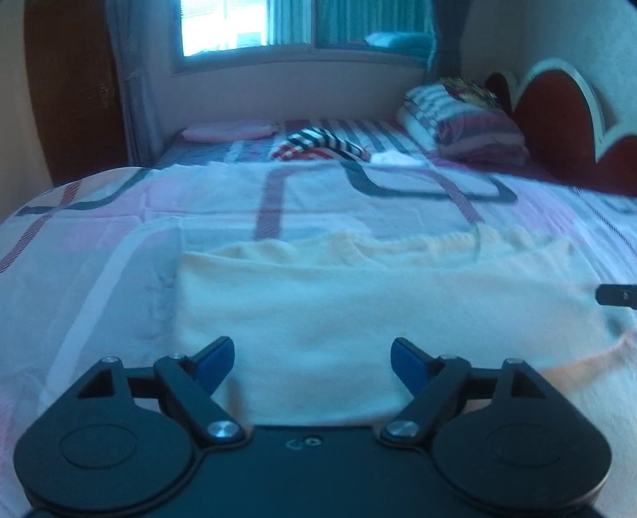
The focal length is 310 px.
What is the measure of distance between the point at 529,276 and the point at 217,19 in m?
2.147

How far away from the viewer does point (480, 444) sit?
0.049 metres

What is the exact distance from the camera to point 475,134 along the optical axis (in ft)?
3.759

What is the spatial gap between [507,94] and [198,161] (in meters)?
1.733

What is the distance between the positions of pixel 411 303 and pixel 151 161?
6.008 feet

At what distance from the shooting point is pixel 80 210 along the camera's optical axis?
0.311 m

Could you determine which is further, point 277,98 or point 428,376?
point 277,98

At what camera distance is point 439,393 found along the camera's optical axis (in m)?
0.074

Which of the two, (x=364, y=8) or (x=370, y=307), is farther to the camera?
(x=364, y=8)

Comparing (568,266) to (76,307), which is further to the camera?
(568,266)

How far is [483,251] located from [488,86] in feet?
6.315

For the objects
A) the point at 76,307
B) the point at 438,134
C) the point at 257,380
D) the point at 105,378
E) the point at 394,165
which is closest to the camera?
the point at 105,378

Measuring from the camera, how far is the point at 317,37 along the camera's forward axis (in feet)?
4.876

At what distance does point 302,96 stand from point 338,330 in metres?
1.768

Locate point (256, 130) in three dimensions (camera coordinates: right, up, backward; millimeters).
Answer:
(-312, 650, -1421)

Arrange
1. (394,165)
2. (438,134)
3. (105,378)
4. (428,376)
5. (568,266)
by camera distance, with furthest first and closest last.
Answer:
(438,134) > (394,165) > (568,266) > (428,376) > (105,378)

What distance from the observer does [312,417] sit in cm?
13.6

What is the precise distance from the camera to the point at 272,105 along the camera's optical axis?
5.391 ft

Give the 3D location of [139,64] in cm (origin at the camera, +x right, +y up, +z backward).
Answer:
(-102.4, 113.5, -126.7)

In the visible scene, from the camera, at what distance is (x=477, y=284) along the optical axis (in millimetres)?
220

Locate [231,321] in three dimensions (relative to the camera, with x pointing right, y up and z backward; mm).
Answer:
(-56, -40, -187)

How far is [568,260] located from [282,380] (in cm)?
31.8

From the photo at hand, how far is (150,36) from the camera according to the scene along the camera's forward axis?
4.035ft
